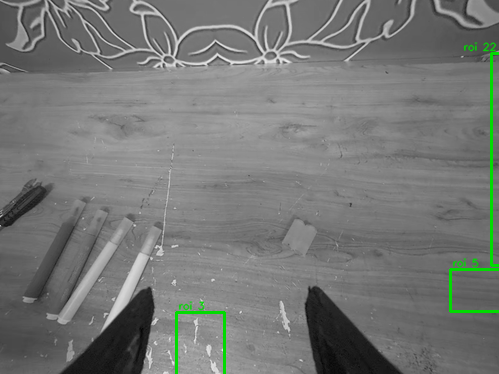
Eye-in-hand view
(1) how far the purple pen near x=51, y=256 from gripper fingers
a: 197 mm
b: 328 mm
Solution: b: 328 mm
